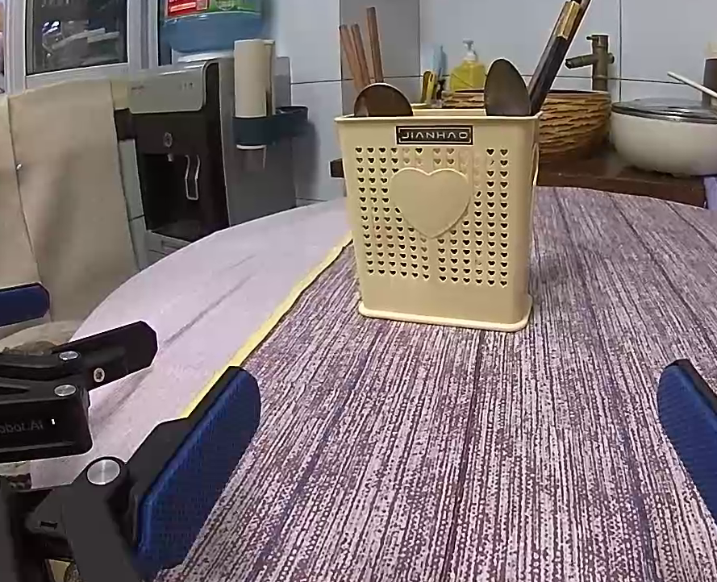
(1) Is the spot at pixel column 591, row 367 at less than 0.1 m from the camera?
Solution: nope
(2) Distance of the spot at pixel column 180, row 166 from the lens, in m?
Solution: Its depth is about 1.109 m.
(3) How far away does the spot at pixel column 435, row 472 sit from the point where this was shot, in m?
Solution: Somewhere near 0.232 m.
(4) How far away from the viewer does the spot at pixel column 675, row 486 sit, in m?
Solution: Close to 0.186 m.
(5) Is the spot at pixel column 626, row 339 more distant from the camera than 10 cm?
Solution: yep
